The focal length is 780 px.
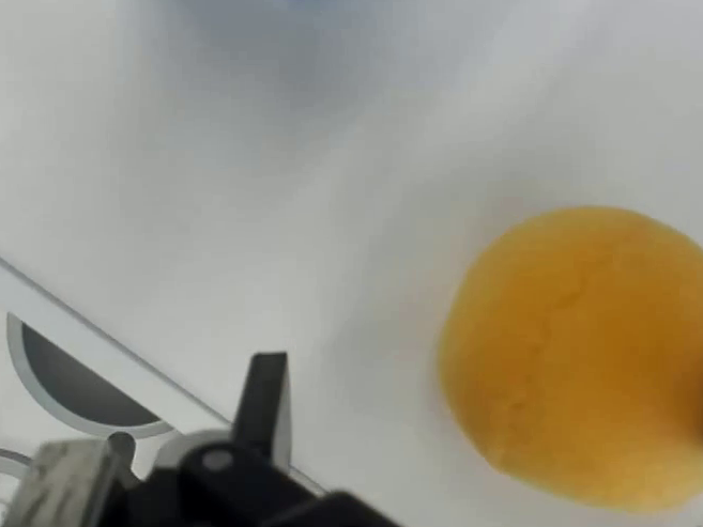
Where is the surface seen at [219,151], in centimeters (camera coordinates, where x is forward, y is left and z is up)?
(19.5, 3.2, 2.8)

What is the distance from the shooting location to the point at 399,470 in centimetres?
21.1

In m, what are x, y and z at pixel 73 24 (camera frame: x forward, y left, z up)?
(0.188, 0.065, 0.056)

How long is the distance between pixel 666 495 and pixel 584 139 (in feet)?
0.30

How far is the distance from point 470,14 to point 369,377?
0.312 ft

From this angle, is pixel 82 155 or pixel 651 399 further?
pixel 82 155

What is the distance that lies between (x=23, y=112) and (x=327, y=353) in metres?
0.09

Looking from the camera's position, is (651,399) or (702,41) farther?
(702,41)

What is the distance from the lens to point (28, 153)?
0.19 metres

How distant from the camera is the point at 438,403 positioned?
209 mm

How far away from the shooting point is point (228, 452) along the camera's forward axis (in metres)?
0.11

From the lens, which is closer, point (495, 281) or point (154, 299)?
point (495, 281)

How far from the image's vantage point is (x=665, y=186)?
0.20 m

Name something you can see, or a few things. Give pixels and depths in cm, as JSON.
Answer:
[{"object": "yellow ball", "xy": [590, 360], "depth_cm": 15.2}]

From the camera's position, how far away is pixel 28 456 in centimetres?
59.0

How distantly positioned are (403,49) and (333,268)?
0.06 m

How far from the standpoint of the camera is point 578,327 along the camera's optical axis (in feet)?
0.50

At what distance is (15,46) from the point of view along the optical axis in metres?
0.19
